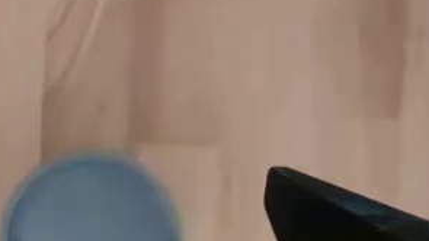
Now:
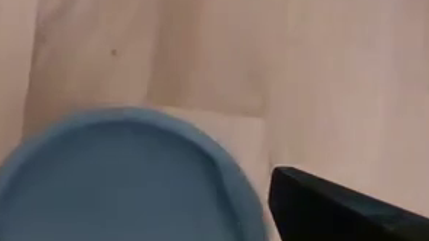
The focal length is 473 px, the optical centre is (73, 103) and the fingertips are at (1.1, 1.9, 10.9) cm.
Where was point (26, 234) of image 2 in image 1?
[34, 232]
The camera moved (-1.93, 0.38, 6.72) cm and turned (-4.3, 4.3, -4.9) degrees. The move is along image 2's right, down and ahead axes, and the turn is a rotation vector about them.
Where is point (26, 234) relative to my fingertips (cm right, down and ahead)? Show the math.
Same point in image 1: (34, 232)
Lens distortion: small
Without the rotation = (34, 232) rotated by (4.3, -4.3, 4.9) degrees = (-10, 190)
Shift in y = 190 − 234 = -44 px
Pixels from centre = 190 − 103 = 87 px
Depth = (focal length × move down − pixels from centre × move ahead) ÷ shift = (473 × 0.38 − 87 × 6.72) ÷ (-44) = (179.74 − 584.64) ÷ (-44) = -404.9 ÷ (-44) = 9.2 cm
Right of the camera = (x − centre x) × depth ÷ focal length = (26 − 73) × 9.2 ÷ 473 = -0.9 cm
Down from the camera = (y − centre y) × depth ÷ focal length = (234 − 103) × 9.2 ÷ 473 = 2.5 cm
From the fingertips = (right, down, depth) − fingertips = (-0.9, 2.5, 9.2) − (1.1, 1.9, 10.9) = (-2.0, 0.6, -1.7) cm
Is that point where the fingertips would close? yes
